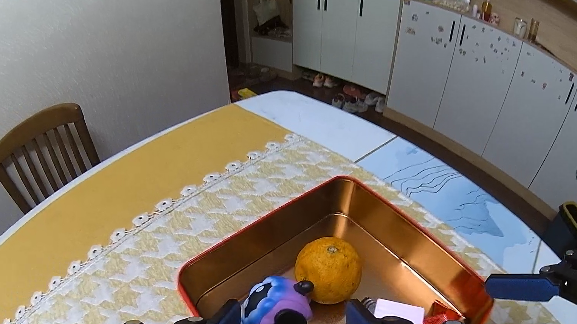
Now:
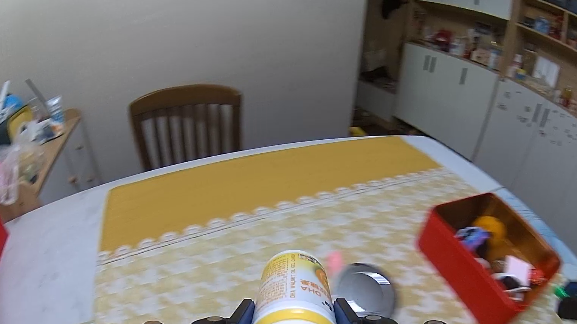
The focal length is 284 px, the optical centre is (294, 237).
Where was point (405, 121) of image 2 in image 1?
[307, 67]
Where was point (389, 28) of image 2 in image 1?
out of view
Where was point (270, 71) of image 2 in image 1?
[117, 64]
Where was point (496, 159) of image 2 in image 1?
[414, 88]
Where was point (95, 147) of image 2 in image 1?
out of view
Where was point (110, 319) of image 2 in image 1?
out of view
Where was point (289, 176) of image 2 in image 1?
[69, 229]
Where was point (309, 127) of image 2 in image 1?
[181, 108]
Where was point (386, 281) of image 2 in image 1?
out of view
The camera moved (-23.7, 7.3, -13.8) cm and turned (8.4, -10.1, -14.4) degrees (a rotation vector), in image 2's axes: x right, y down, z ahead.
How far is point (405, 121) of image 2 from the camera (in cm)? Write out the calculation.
In image 1: (307, 67)
Lens distortion: too large to triangulate
Depth ≈ 247.0 cm
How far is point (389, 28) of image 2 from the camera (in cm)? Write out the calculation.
In image 1: out of view, so can't triangulate
Depth ≈ 236.3 cm
